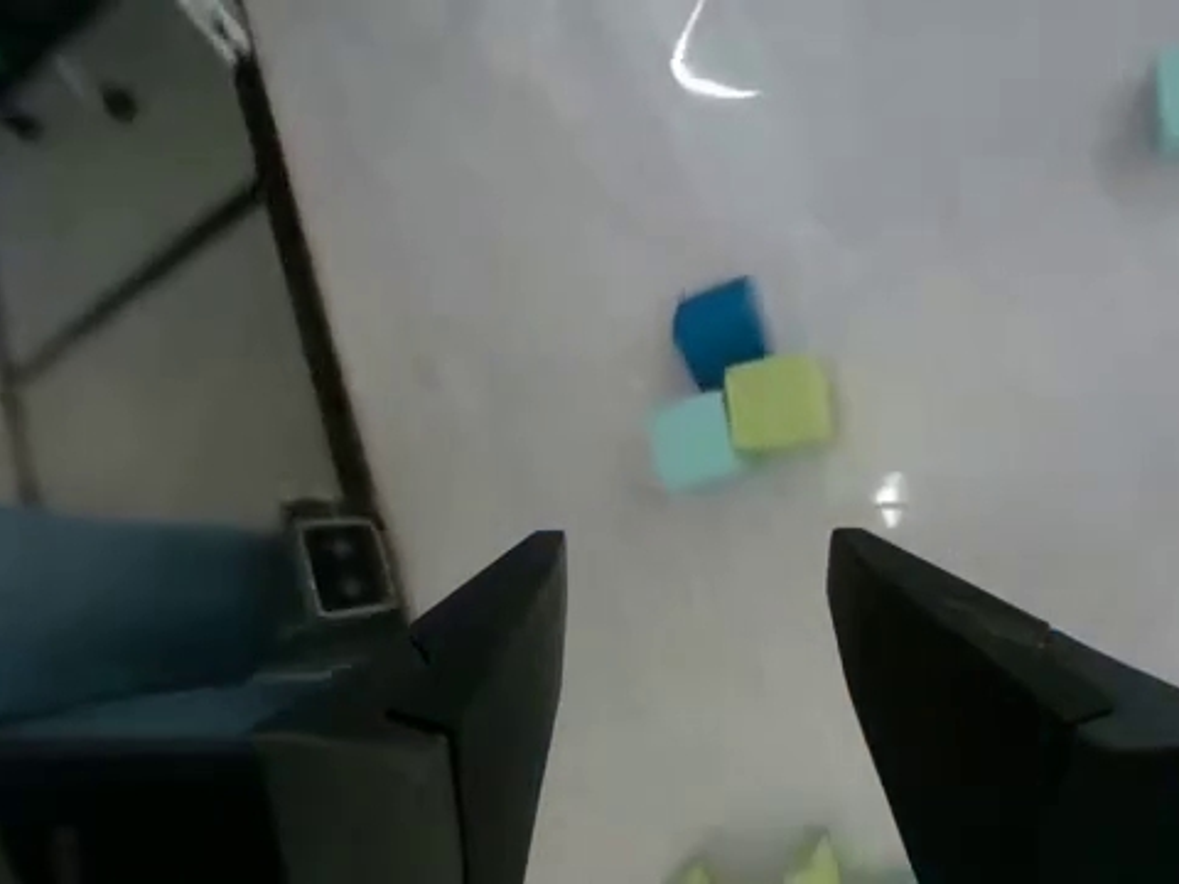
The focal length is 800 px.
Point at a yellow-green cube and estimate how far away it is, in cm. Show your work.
Position in the image: (774, 389)
Edge pixels: (728, 411), (830, 395)
Size in the image = √((830 − 728)² + (411 − 395)²) = 103 px
Actual size ≈ 3.5 cm
Distance = focal length × actual size ÷ size in the image = 800 × 3.5 ÷ 103 = 27.2 cm
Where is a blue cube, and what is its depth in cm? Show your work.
Position in the image: (720, 332)
Edge pixels: (681, 352), (759, 321)
Size in the image = √((759 − 681)² + (352 − 321)²) = 84 px
Actual size ≈ 3.1 cm
Distance = focal length × actual size ÷ size in the image = 800 × 3.1 ÷ 84 = 29.5 cm
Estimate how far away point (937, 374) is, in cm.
28.1
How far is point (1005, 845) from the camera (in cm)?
6.7
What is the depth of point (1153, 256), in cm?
25.6
